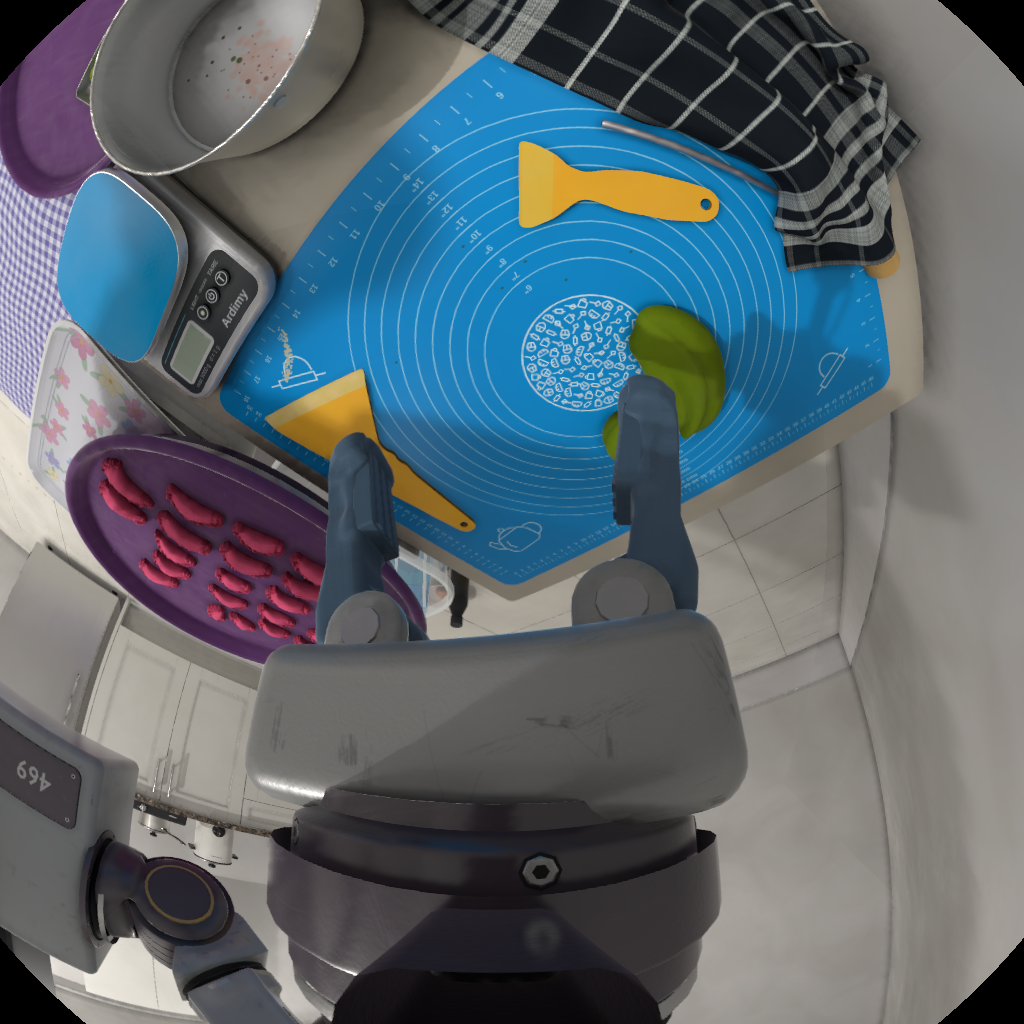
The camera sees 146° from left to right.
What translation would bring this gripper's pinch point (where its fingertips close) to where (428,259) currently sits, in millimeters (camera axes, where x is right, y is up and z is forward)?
(-49, 138, 100)

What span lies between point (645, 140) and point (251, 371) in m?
0.335

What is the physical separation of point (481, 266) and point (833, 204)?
0.781ft

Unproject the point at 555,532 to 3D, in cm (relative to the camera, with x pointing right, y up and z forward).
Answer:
(4.7, -2.2, 43.3)

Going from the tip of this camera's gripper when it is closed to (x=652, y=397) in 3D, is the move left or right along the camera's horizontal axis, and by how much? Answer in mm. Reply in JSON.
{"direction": "right", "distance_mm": 41}

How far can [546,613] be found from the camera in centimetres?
118.1

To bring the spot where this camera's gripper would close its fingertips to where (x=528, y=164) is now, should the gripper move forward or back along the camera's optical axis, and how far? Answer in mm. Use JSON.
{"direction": "forward", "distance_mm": 53}

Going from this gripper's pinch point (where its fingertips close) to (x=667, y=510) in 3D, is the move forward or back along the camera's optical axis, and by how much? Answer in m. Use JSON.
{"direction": "back", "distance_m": 0.042}

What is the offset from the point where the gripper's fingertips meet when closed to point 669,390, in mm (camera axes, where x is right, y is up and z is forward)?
(47, 7, -21)

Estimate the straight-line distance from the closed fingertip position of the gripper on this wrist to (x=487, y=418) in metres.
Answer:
0.207

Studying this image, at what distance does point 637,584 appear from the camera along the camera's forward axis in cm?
6.6

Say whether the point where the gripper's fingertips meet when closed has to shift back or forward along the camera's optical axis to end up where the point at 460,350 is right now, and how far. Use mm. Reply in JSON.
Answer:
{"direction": "forward", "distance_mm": 153}

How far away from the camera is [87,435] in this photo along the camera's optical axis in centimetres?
28.9

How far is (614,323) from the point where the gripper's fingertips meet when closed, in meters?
0.190

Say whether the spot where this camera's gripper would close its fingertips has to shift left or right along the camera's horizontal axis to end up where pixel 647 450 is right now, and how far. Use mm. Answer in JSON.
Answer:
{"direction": "right", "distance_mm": 36}

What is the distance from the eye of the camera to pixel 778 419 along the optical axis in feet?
1.021

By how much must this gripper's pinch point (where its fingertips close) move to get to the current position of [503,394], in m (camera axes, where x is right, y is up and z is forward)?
(-0.002, 0.066, 0.183)

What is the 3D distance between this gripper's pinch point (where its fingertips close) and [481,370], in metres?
0.185

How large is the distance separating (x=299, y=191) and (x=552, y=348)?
212 mm

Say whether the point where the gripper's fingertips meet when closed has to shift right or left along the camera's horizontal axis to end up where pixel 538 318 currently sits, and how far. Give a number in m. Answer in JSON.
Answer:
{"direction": "right", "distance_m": 0.023}
